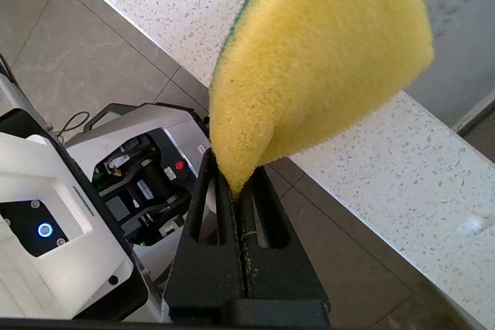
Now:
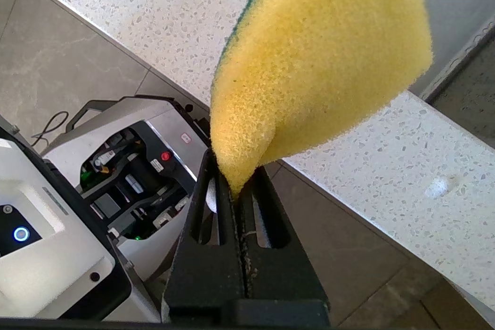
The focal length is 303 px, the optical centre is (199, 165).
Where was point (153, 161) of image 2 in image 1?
[166, 169]
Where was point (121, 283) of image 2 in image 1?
[139, 288]
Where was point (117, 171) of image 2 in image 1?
[130, 175]
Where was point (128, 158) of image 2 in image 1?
[142, 164]
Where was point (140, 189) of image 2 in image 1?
[150, 196]
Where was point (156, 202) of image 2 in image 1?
[164, 209]
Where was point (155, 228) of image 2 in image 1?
[160, 236]
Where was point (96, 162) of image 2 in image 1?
[110, 164]
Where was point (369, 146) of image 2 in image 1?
[405, 178]
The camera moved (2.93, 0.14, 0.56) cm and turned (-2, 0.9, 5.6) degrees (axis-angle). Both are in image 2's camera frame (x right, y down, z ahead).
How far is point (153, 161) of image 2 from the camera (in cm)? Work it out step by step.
Same point in image 1: (166, 169)
Lens distortion: small
Without the rotation = (166, 169) rotated by (2, -0.9, -5.6) degrees = (161, 162)
Parallax in x = 161 − 153 = 8 px, too small to triangulate
Depth ≈ 109.3 cm
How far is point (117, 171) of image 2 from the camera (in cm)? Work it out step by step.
Same point in image 1: (130, 175)
Lens distortion: small
Without the rotation = (130, 175) rotated by (2, -0.9, -5.6) degrees = (126, 171)
Parallax in x = 126 − 117 = 9 px, too small to triangulate
Depth ≈ 107.3 cm
